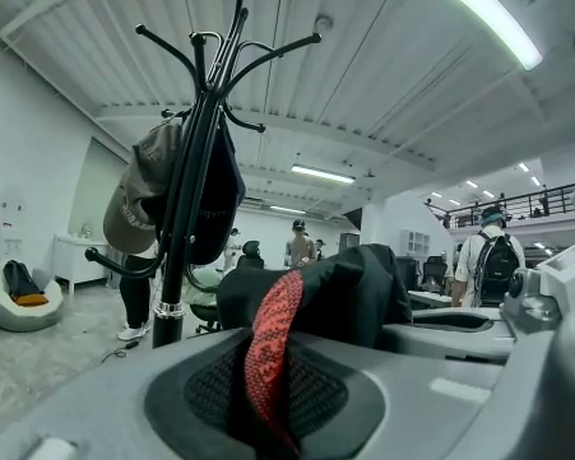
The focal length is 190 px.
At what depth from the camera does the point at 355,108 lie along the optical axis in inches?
86.82

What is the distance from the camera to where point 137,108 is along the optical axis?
6.715ft

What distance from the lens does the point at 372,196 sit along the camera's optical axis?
472.0 cm

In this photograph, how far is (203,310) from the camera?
170.0 centimetres

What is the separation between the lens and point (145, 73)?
5.061ft

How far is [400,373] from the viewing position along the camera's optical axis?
51 mm

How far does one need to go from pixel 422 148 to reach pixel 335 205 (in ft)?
7.728

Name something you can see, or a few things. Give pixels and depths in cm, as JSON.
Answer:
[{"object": "red-trimmed cloth", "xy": [274, 351], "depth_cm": 8.1}]

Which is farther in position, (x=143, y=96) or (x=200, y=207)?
(x=143, y=96)

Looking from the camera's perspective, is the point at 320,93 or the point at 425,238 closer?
the point at 320,93

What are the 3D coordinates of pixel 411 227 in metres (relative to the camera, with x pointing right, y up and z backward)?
(3.363, 0.079, -4.906)

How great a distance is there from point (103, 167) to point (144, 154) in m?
4.079

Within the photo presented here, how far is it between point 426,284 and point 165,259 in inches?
186.83

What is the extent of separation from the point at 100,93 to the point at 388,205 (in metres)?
6.163

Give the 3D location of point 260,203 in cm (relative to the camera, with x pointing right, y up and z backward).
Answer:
(-62.5, 64.0, -449.7)

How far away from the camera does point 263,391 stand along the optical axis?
7.6 centimetres

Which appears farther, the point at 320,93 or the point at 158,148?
the point at 320,93

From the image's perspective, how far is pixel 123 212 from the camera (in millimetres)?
266
